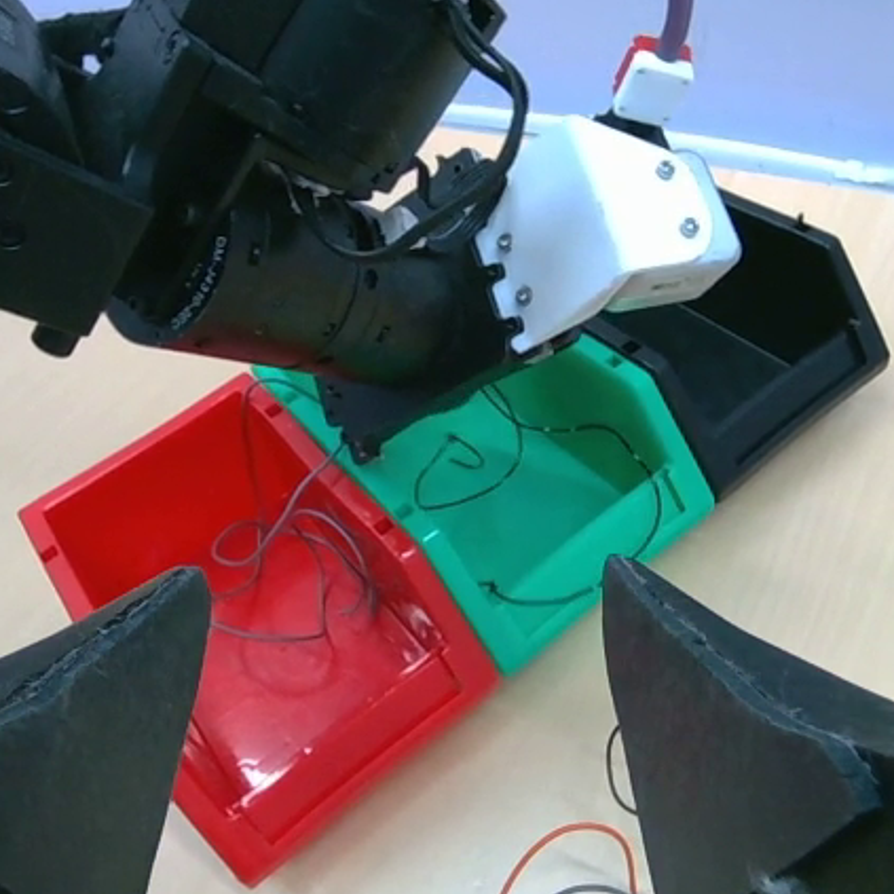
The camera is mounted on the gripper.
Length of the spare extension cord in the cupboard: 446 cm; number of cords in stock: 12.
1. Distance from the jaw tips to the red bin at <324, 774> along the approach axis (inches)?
I'd say 1.1 in.
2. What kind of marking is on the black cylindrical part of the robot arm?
Small pale printed lettering
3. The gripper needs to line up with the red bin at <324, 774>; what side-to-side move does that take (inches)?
1.3 in left.
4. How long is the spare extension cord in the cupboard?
446 cm
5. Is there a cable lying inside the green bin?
Yes, a thin dark cable is lying in the green bin.
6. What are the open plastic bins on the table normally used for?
Storing and sorting small items
